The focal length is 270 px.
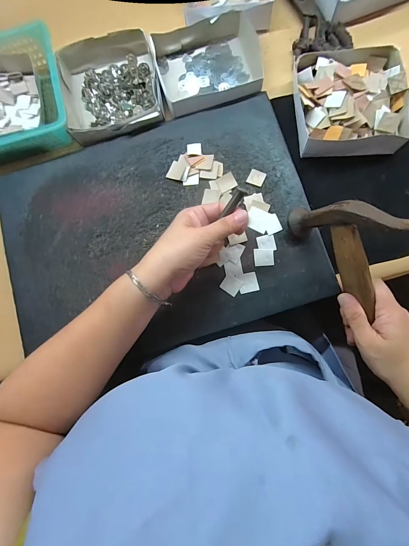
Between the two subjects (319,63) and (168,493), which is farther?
(319,63)

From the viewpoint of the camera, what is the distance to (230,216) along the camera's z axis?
0.285 m

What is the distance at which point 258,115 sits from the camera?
0.372 meters

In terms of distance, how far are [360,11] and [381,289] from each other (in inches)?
15.95

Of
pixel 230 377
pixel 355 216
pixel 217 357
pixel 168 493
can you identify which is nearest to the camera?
pixel 168 493

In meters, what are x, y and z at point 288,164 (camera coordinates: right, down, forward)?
(0.111, -0.144, 0.362)

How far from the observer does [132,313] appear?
265 mm

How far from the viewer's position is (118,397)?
0.732 feet

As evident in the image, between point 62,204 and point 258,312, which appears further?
point 62,204

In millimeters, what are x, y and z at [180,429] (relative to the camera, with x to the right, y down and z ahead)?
(-16, 103, 179)

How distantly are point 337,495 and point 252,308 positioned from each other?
228mm

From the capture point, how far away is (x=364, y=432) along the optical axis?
180 mm

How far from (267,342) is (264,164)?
0.754 feet

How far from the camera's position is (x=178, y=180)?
0.364 meters

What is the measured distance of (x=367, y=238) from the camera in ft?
1.223

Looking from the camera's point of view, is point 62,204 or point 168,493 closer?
point 168,493

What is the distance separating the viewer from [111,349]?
269 mm

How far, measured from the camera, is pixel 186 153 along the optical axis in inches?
14.41

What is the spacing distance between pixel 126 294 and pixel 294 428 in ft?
0.590

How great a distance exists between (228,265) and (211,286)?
33 millimetres

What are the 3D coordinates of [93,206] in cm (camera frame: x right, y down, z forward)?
(-15.2, -9.0, 37.1)

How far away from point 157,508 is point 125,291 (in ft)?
0.559

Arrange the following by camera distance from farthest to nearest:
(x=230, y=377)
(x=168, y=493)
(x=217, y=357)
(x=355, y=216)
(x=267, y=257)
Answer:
(x=267, y=257) → (x=217, y=357) → (x=355, y=216) → (x=230, y=377) → (x=168, y=493)
